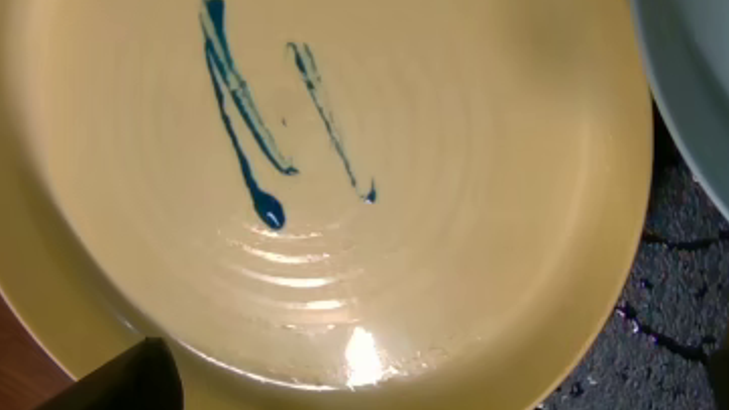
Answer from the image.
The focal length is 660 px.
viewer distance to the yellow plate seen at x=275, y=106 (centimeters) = 17.6
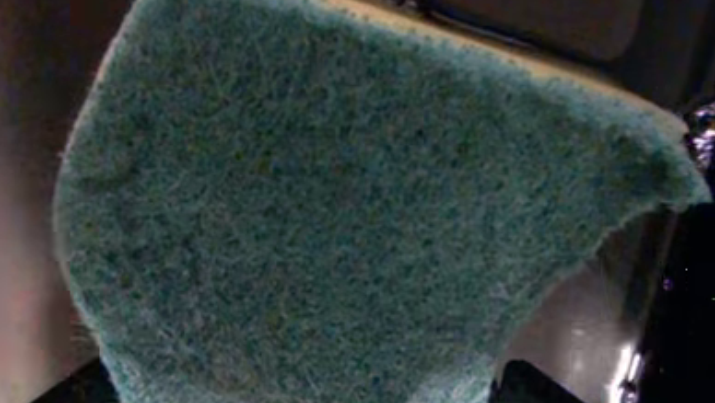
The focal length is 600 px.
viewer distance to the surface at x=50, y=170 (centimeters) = 9.3
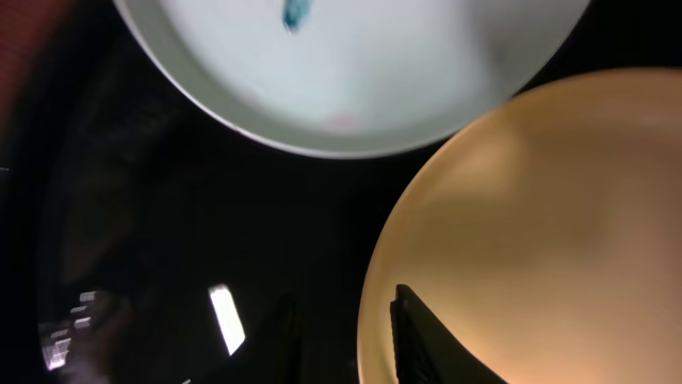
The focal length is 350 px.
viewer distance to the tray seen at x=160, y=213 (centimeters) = 15.4
